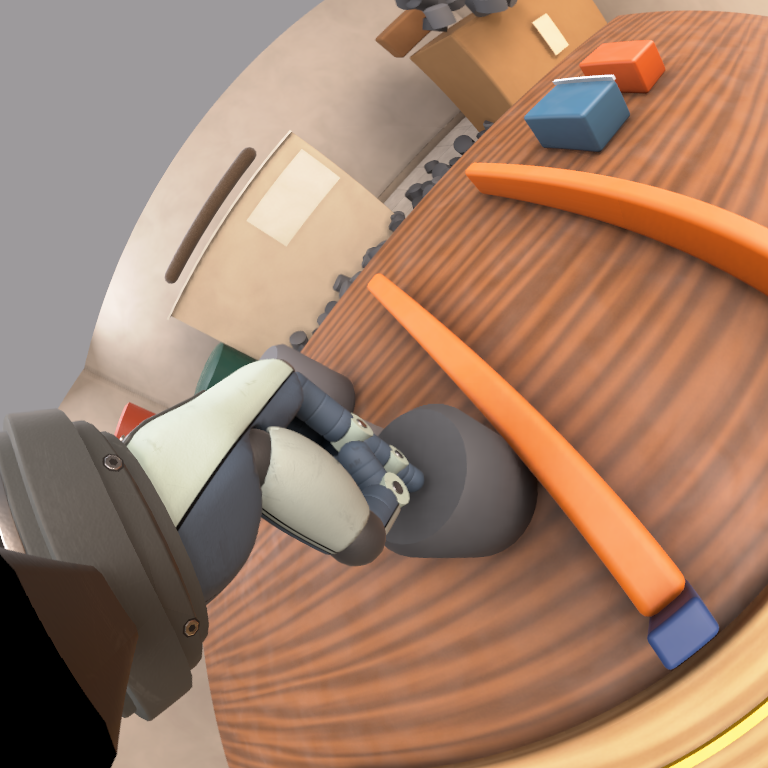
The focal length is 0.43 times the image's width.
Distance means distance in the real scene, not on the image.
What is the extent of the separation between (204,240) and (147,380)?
159.6 centimetres

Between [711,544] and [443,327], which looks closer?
[711,544]

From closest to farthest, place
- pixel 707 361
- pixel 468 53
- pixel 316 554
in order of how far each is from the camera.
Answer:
pixel 707 361 → pixel 316 554 → pixel 468 53

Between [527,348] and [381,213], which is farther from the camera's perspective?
[381,213]

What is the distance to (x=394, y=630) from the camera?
0.199 metres

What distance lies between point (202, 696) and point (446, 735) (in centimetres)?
236.3

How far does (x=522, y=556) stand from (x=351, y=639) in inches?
6.62

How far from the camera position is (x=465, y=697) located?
13.7cm

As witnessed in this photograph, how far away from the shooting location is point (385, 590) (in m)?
0.223

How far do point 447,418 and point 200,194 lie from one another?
3010mm

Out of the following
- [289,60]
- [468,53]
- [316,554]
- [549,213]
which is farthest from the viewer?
[289,60]

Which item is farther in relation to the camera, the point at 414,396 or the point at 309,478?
the point at 414,396

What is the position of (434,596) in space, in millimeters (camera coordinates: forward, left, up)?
(193, -35, -147)

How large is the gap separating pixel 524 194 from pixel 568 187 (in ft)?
0.236

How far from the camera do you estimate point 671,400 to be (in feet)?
0.441

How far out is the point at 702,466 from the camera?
109mm

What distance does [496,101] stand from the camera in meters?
1.327

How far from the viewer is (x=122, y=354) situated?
8.504 feet

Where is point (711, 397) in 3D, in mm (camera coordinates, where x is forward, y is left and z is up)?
(115, -178, -7)

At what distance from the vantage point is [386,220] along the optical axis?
2076 mm

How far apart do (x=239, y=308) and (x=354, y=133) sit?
183.8cm

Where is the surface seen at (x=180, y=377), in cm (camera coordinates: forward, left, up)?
(298.9, 212.6, 6.8)

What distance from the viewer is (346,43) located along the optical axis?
1728mm
